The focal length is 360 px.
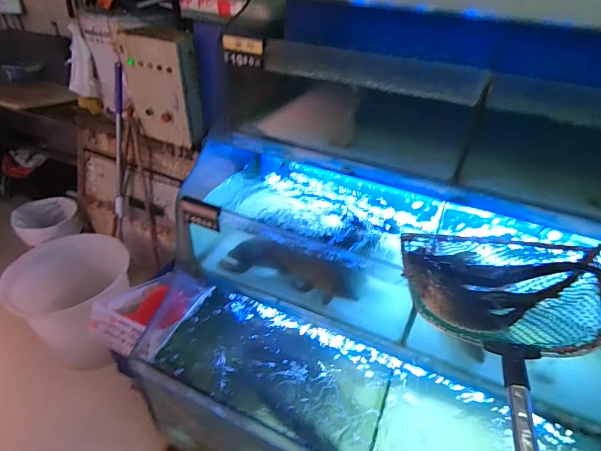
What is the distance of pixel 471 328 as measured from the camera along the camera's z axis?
619mm

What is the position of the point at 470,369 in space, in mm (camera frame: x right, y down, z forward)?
(445, 377, 948)

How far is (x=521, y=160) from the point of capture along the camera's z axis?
90.0cm

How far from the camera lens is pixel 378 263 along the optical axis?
94.7 cm

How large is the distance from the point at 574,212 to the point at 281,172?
0.873 m

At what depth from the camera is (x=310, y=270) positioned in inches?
43.56

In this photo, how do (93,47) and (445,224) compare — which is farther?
(93,47)

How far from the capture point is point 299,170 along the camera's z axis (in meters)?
1.322

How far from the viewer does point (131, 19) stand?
5.073ft

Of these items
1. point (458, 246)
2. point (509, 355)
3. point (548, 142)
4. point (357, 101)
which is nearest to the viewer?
point (509, 355)

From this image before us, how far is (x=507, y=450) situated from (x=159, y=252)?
1618 mm

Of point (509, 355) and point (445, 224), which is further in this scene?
point (445, 224)

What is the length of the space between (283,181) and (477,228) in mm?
650

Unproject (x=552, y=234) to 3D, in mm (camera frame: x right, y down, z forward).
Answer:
(745, 26, 1070)

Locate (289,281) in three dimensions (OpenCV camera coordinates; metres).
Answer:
(-0.037, 0.179, 1.162)

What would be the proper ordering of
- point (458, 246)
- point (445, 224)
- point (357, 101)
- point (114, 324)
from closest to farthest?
point (458, 246) → point (357, 101) → point (445, 224) → point (114, 324)

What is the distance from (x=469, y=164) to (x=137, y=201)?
148.9cm

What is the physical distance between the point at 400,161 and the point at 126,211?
1.408 m

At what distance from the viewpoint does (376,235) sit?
1044 mm

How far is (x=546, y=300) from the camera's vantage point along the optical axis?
62.0cm

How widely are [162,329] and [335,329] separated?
1.824 ft

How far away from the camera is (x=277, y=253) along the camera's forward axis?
45.09 inches
